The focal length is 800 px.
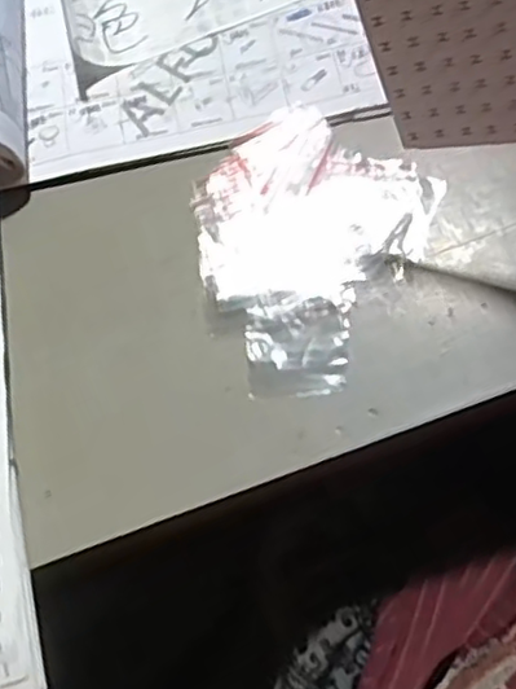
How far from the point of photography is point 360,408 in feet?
1.299

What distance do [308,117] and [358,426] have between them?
0.562ft

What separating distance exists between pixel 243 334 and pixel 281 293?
0.029 meters

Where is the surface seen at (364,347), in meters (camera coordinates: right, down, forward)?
(0.054, -0.001, 0.402)

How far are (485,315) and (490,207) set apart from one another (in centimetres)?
6.0

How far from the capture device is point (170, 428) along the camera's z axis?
407 mm

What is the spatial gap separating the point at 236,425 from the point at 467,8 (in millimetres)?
222

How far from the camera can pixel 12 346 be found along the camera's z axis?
16.59 inches

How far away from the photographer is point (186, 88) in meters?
0.457

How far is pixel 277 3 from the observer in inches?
18.58

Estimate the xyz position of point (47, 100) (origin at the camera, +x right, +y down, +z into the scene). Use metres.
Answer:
(-0.126, -0.148, 0.464)

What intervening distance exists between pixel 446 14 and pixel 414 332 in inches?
6.39

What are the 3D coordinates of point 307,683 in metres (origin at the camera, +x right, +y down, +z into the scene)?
(0.034, 0.215, 0.565)

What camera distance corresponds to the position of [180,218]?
435mm

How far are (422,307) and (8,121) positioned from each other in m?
0.242

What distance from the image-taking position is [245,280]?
1.364 ft

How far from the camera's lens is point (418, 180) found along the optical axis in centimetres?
41.9

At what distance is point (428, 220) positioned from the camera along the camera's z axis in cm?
41.6
